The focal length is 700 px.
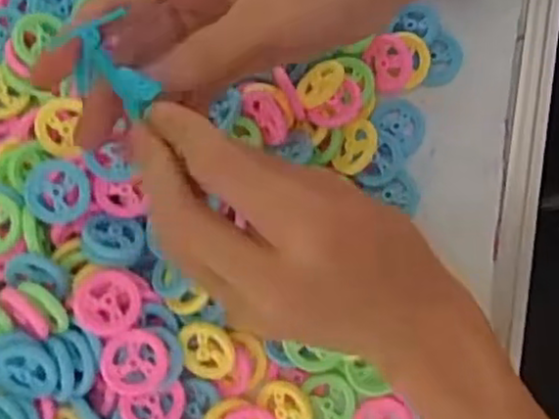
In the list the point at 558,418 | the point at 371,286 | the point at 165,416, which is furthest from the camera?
the point at 558,418

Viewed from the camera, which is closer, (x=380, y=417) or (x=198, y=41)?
(x=198, y=41)

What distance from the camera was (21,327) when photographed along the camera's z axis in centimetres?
34.3

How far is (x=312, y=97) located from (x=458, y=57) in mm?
84

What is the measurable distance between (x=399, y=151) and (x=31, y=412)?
8.66 inches

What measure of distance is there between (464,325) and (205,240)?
114 mm

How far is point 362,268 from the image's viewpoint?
0.249m

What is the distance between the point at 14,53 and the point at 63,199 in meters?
0.088

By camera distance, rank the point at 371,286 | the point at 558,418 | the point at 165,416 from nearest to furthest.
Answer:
the point at 371,286, the point at 165,416, the point at 558,418

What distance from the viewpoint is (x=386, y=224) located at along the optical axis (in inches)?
10.44

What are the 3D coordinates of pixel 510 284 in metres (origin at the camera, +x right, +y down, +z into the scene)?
(0.119, 0.039, 0.353)

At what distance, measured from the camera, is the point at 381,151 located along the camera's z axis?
363 millimetres

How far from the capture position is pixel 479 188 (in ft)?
1.191

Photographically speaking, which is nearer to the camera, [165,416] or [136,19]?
[136,19]

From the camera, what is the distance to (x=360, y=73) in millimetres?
369

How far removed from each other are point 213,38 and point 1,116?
16.3cm

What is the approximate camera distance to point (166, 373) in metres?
0.343

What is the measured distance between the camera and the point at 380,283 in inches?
10.09

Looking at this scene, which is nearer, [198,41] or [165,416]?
[198,41]

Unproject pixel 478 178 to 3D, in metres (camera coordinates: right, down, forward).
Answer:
(0.106, -0.016, 0.364)

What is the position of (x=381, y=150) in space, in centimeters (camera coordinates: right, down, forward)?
(5.4, -3.1, 36.3)

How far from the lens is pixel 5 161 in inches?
14.13

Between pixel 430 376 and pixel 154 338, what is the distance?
0.134 m
